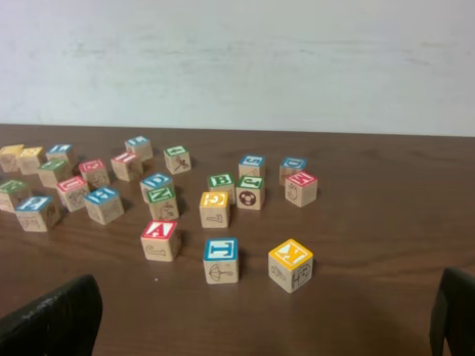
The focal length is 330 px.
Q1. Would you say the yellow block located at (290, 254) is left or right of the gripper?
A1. right

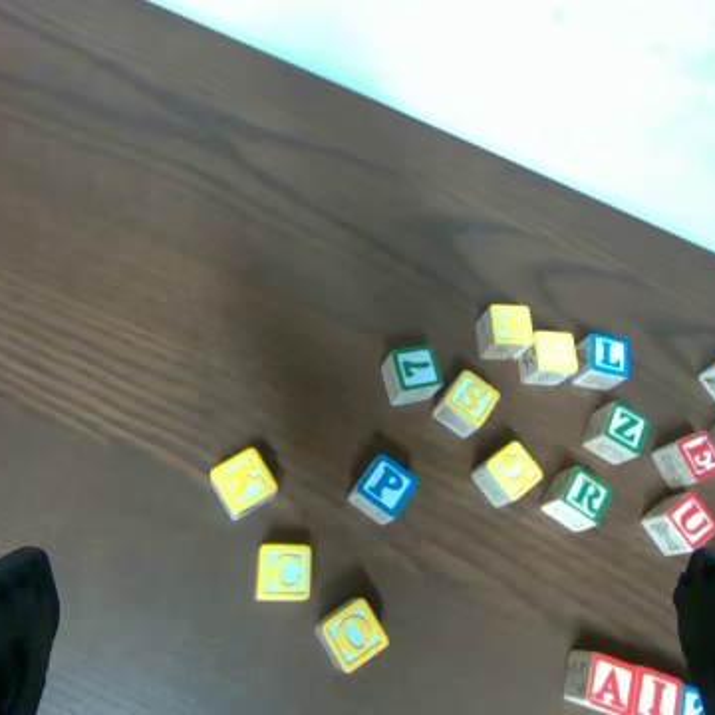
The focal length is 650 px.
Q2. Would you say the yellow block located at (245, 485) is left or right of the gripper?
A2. left

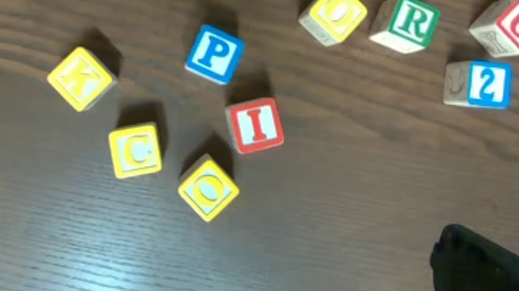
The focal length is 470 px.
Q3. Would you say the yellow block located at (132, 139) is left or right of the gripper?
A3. left

